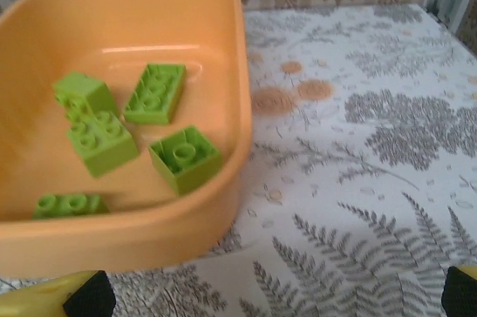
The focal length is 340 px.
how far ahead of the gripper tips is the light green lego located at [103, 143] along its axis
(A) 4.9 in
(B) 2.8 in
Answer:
(A)
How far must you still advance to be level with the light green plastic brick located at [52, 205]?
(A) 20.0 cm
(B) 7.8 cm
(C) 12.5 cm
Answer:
(B)
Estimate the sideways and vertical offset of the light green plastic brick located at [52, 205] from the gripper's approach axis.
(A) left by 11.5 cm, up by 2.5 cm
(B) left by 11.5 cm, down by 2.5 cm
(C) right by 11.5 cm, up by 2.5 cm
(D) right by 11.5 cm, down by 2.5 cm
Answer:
(B)
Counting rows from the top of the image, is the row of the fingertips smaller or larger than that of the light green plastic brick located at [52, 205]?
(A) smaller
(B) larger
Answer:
(B)
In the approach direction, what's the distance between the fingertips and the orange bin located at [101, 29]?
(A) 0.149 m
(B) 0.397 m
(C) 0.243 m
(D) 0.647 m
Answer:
(C)
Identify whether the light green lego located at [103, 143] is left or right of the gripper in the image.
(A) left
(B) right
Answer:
(A)
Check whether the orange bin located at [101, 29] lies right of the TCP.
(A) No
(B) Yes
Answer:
(A)
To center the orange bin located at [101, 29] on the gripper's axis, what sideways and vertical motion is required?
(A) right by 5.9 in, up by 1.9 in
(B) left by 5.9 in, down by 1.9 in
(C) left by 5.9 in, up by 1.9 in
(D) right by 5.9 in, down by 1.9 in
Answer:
(C)
